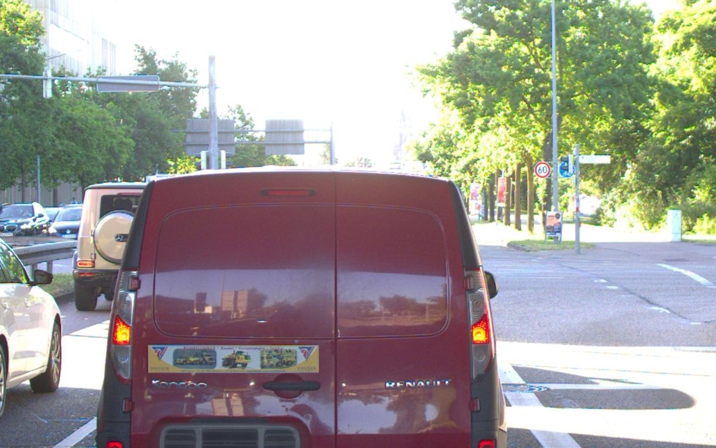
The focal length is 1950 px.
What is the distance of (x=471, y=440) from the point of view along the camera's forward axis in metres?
7.88

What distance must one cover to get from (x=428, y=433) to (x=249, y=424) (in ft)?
2.37

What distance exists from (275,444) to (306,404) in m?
0.20

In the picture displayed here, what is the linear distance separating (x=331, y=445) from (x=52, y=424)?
22.9 ft

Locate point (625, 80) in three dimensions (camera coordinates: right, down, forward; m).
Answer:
(9.58, -5.09, 69.93)

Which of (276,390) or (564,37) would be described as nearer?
(276,390)

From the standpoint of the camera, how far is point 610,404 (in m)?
16.0

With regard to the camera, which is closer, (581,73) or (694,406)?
(694,406)

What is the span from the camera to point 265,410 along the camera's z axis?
7.82 metres

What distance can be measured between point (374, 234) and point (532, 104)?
64726 mm

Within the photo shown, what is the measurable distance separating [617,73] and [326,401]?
210ft

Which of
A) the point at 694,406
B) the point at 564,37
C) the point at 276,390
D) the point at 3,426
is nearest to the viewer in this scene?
the point at 276,390

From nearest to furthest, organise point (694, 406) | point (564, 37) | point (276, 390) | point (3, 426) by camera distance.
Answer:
1. point (276, 390)
2. point (3, 426)
3. point (694, 406)
4. point (564, 37)

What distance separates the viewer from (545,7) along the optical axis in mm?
75583

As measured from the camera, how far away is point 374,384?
7822mm

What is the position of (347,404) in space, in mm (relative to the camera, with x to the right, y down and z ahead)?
(-43, 723, 7861)

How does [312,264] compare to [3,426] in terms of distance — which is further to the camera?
[3,426]

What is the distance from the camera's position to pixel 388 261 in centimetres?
787

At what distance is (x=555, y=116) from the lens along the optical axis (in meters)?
74.4

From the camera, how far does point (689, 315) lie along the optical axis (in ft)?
95.6

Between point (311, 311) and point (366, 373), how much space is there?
13.0 inches

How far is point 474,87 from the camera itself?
78361mm

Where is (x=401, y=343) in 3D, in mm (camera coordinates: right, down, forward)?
(172, 477, 7836)
